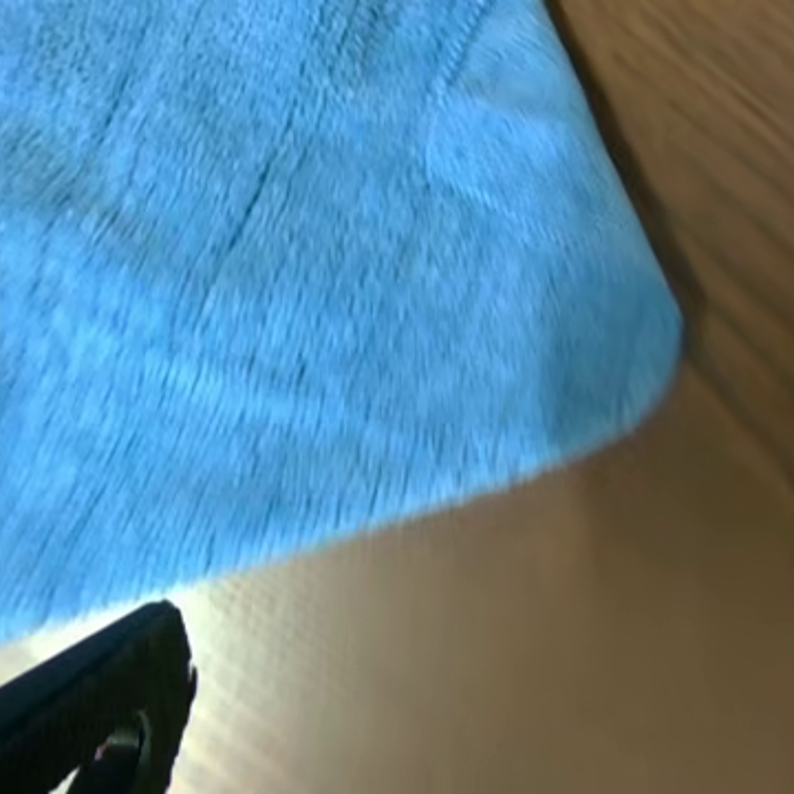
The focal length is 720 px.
The along-axis distance from the fingertips to the cloth at pixel <230, 298> works out to 13.1 cm.
Aiming the tool tip at the cloth at pixel <230, 298> without moving forward requires 7.8 cm left and 0.9 cm up.
